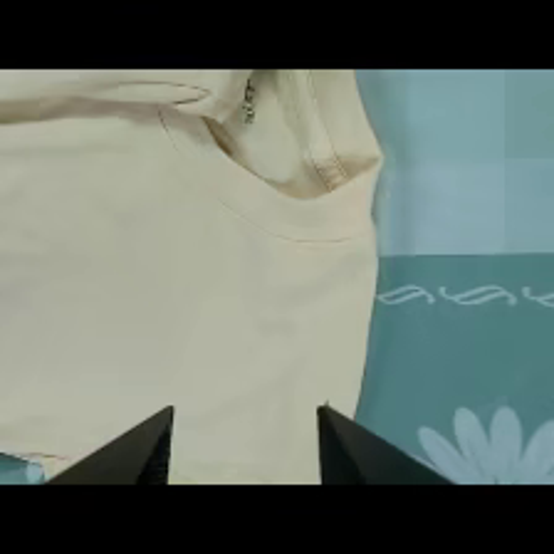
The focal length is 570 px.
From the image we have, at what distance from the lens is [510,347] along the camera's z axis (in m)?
0.255

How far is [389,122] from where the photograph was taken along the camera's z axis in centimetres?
25.3

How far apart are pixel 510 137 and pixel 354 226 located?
0.076 m

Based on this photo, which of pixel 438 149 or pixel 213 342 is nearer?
pixel 438 149

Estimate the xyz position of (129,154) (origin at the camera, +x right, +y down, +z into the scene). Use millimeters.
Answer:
(-63, -88, 324)

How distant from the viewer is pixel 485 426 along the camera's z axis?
10.64 inches

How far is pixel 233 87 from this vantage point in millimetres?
279

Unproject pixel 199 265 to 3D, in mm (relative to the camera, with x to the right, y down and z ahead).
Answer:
(-24, -25, 327)

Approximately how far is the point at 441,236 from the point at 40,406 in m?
0.289

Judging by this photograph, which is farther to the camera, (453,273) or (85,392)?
(85,392)

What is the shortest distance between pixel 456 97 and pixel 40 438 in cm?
34.2

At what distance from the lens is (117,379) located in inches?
14.72

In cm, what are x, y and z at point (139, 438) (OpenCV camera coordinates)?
(-2.9, 3.7, 16.2)

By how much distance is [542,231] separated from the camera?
0.776ft

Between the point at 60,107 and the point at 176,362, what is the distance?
0.534 ft

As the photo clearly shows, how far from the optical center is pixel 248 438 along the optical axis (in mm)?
345

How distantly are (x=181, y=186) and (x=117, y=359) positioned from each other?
0.125 metres

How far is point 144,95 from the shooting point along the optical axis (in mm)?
302

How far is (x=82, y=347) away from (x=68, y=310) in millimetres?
27

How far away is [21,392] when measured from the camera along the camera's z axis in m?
0.400
